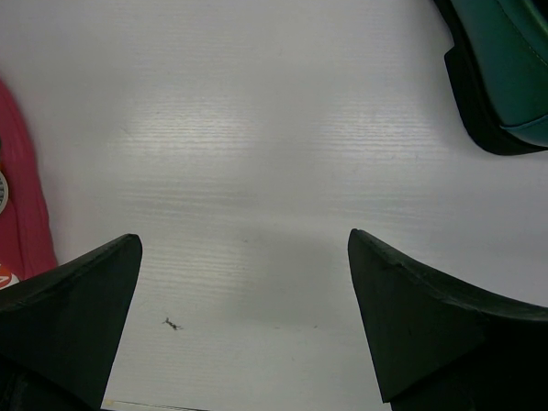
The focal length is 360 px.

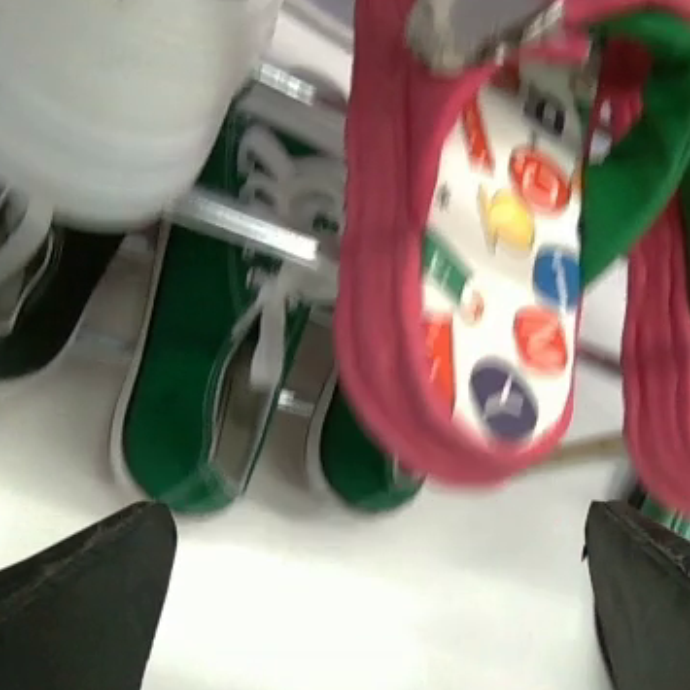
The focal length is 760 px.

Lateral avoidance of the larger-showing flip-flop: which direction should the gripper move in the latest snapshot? left
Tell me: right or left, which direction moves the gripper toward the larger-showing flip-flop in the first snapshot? left
